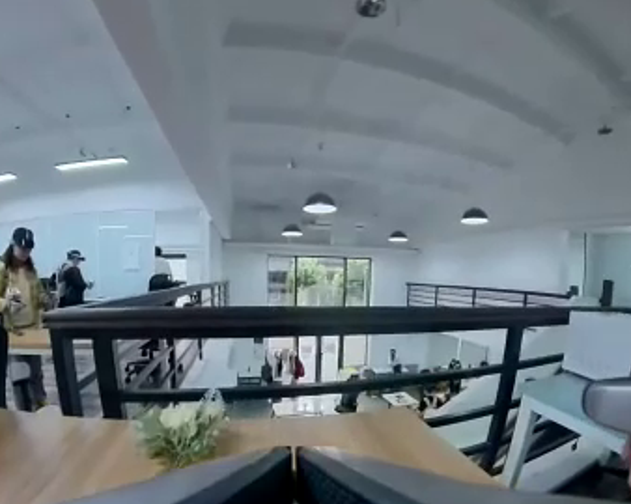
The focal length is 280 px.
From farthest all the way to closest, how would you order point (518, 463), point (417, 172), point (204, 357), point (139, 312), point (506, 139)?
point (417, 172) → point (506, 139) → point (204, 357) → point (518, 463) → point (139, 312)

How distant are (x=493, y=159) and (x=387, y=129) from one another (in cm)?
254.9

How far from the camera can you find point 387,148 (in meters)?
5.345

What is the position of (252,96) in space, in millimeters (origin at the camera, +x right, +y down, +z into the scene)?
(-858, -2268, 3906)

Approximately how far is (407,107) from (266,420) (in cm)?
473.2

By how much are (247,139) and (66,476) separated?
5.263 metres

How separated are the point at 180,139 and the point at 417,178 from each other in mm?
5555

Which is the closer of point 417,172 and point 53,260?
point 53,260

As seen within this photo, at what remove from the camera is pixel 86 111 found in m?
3.438

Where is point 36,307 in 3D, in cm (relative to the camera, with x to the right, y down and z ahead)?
(-216.6, 31.2, 159.9)

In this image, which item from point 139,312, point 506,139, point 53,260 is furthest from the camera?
point 506,139

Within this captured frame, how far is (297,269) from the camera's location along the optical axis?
23.379 ft

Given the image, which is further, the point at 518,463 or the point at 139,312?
the point at 518,463

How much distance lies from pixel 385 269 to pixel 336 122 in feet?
14.471

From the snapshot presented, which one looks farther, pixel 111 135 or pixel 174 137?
pixel 111 135

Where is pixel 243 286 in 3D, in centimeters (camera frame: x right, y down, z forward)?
(-179.0, 82.9, 685.2)

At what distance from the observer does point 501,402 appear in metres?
0.927

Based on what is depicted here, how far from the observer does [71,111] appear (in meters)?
3.320

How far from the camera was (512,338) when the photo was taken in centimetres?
96.0

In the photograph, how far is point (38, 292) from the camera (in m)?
1.640

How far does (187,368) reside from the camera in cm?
256.7

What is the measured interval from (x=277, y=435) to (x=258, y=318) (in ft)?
0.985

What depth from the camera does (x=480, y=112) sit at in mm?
4142
